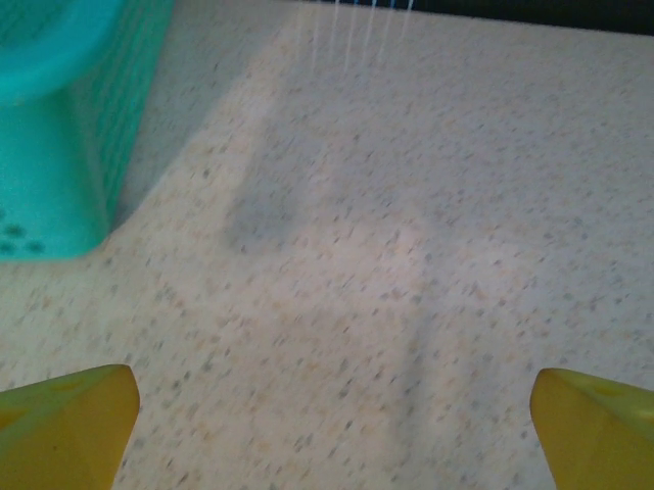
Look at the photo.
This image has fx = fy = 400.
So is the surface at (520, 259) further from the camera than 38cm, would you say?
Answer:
No.
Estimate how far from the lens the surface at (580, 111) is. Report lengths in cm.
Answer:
Its depth is about 30.0cm.
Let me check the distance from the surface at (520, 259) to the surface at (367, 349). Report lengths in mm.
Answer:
Estimated: 98mm.
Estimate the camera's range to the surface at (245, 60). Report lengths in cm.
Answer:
Around 29.5cm.
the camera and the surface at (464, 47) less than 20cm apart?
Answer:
No.
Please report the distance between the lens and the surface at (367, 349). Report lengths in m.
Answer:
Around 0.164m.
